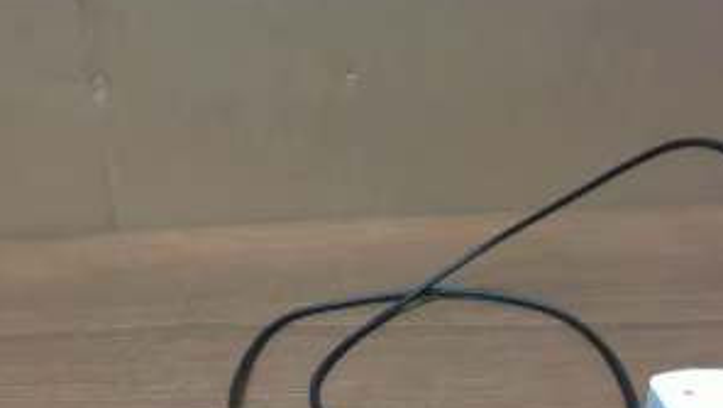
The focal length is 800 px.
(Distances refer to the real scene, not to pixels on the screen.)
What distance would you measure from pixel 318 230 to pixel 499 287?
153 mm

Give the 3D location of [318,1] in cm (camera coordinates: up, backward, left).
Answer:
(14.6, -58.6, 3.3)

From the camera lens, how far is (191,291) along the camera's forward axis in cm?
53.6

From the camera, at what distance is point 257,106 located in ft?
2.003

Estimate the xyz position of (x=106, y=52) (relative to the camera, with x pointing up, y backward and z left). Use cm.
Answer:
(11.6, -58.8, 19.4)

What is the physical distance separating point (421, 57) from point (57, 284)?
315 mm

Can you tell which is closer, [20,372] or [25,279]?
[20,372]

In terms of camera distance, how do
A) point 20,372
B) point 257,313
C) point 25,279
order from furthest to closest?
point 25,279, point 257,313, point 20,372

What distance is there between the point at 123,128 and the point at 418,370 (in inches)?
12.24

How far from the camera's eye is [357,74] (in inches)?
23.90

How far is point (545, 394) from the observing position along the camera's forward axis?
0.430 metres

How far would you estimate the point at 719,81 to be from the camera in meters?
0.627

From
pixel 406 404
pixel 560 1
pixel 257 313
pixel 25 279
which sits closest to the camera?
pixel 406 404

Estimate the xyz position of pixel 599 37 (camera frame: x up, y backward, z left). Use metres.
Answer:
(0.118, -0.611, -0.166)

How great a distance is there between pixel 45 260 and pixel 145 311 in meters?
0.130

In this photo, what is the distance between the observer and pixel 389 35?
598 mm

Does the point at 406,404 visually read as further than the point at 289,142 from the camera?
No

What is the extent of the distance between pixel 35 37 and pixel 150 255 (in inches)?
7.40

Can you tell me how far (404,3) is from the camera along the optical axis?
59.2 centimetres

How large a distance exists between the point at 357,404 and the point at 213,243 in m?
0.233

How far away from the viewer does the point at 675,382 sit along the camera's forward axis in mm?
395

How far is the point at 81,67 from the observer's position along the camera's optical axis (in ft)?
1.936

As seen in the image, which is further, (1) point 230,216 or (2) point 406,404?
(1) point 230,216
